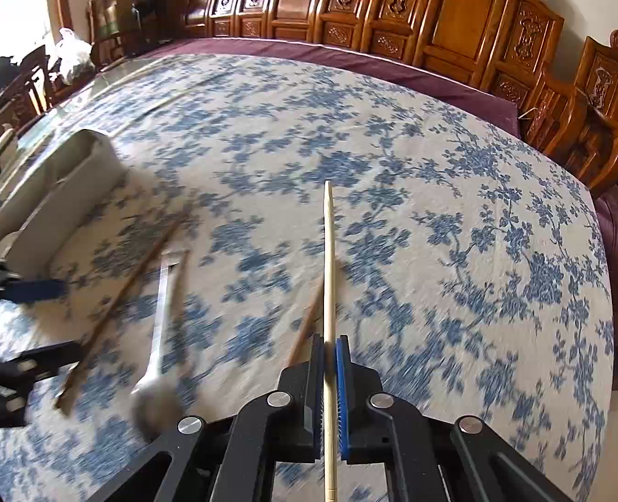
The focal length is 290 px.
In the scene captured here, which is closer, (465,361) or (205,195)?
(465,361)

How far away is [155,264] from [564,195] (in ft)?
1.641

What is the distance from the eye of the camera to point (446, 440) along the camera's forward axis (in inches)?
2.32

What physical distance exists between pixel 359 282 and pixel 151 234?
0.592ft

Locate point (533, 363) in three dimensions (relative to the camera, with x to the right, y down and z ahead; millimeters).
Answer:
(171, 83, 155)

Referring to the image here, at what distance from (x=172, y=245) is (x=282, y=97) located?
27.4cm

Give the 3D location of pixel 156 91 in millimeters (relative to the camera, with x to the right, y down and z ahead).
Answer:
(-299, -315, 433)

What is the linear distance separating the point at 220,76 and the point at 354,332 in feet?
1.648

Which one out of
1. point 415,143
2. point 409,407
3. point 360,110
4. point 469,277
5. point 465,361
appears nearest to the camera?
point 409,407

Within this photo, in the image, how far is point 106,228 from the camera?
23.0 centimetres

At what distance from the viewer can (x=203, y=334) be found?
174 mm

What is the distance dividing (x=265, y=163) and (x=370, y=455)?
0.263 m

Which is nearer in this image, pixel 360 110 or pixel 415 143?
pixel 415 143

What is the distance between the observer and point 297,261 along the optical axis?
0.207m

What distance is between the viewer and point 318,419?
2.78 inches

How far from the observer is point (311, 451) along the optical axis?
6.1cm

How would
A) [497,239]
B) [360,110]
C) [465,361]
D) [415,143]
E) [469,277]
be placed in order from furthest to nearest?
[360,110] > [415,143] > [497,239] > [469,277] > [465,361]

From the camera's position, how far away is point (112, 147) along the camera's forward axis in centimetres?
24.2

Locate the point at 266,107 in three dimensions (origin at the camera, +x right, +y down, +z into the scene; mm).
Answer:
(-59, -195, 350)

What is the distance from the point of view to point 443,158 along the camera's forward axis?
291 mm

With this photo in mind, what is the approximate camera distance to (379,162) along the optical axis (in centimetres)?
27.7

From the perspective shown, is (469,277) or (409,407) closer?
(409,407)

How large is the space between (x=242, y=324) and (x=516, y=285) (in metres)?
0.222
